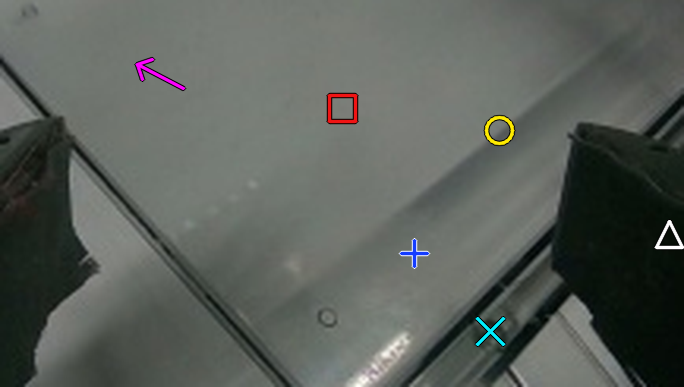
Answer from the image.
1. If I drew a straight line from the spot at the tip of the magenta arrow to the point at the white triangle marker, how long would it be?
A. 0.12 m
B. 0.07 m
A
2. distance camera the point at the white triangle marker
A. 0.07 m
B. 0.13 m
A
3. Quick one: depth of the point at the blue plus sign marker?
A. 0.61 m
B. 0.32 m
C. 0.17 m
C
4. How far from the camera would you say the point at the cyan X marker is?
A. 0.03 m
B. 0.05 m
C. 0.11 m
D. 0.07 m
C
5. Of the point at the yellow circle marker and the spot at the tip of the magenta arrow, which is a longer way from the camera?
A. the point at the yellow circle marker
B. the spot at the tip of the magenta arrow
A
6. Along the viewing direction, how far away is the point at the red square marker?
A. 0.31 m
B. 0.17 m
B
